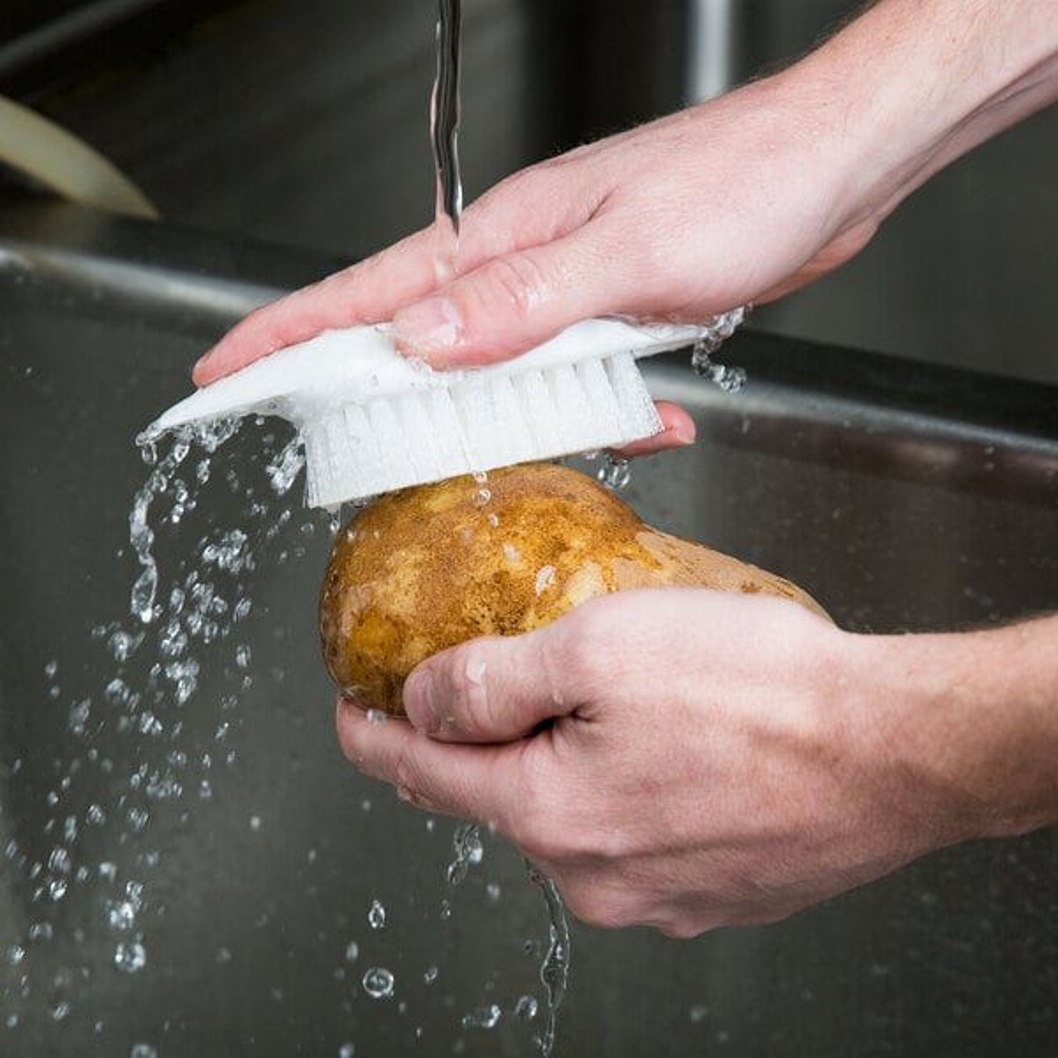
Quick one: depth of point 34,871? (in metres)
0.884 m

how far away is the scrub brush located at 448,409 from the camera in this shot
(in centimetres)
70.2 cm

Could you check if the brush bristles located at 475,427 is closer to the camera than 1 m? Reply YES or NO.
YES

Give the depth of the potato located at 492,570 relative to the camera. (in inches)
27.0 in

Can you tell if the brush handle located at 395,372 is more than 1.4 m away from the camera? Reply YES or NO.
NO

